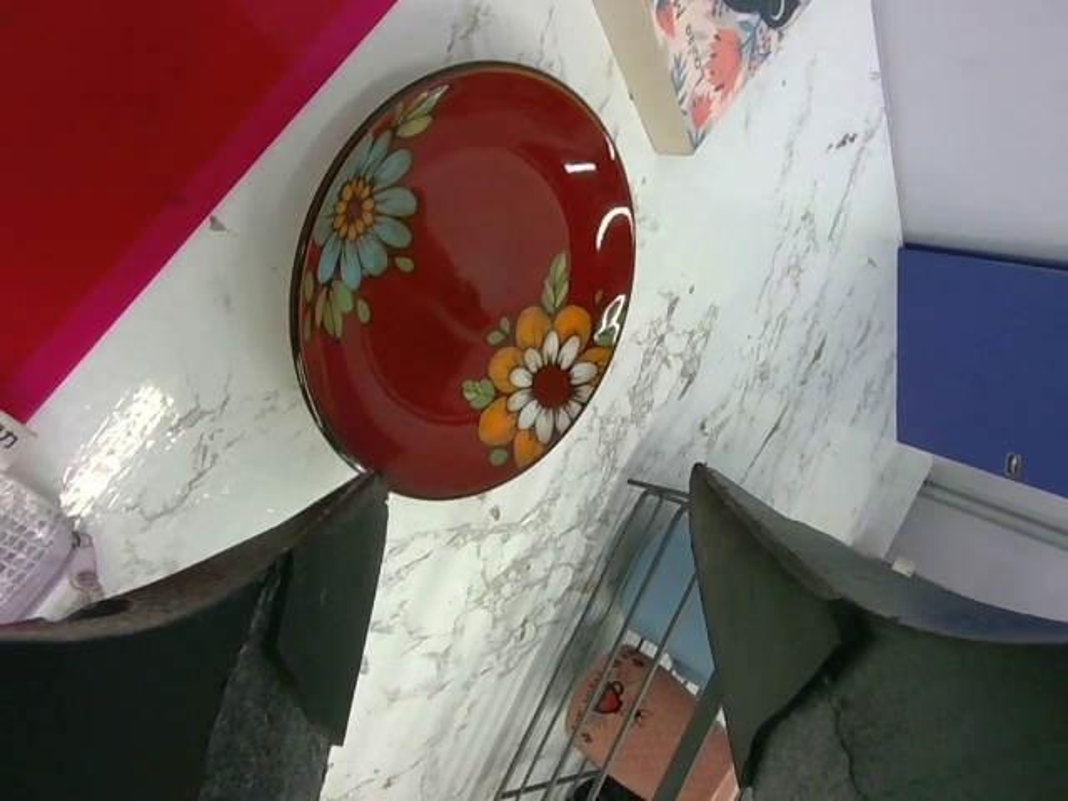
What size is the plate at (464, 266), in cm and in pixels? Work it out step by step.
Physical size ~ 15.0 cm
Opposite edges: (418, 496), (505, 64)
Size in pixels = sqrt((505 - 418)**2 + (496 - 64)**2) = 441 px
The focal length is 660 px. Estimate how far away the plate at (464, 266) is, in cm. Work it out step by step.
Distance from the camera = focal length * physical size / size in pixels = 660 * 15.0 / 441 = 22.4 cm
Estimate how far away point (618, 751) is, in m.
0.352
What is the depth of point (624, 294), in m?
0.289
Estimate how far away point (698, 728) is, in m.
0.285
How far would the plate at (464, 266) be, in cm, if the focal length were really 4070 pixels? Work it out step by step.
Distance from the camera = focal length * physical size / size in pixels = 4070 * 15.0 / 441 = 138.4 cm
